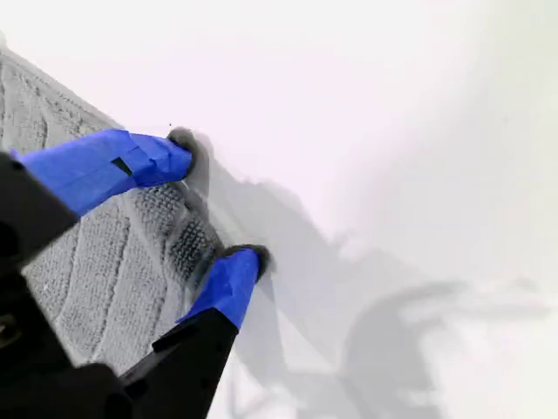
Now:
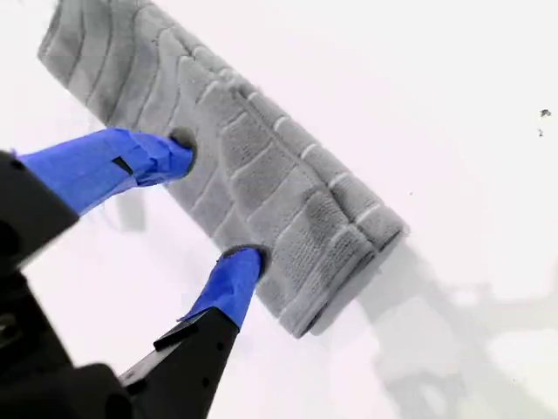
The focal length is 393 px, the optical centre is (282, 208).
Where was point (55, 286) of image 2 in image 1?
out of view
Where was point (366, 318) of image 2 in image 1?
out of view
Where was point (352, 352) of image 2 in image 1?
out of view
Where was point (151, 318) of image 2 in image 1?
out of view
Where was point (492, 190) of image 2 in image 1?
out of view
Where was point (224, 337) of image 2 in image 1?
on the gripper
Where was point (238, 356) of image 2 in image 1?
out of view
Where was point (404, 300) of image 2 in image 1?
out of view
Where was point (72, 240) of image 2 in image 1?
out of view
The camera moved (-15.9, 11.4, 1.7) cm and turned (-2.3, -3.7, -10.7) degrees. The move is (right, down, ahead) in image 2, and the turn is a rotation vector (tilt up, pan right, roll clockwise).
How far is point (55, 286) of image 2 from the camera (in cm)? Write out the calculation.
In image 1: out of view, so can't triangulate
Depth ≈ 41.8 cm
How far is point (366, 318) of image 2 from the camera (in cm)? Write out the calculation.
In image 1: out of view, so can't triangulate
Depth ≈ 23.9 cm
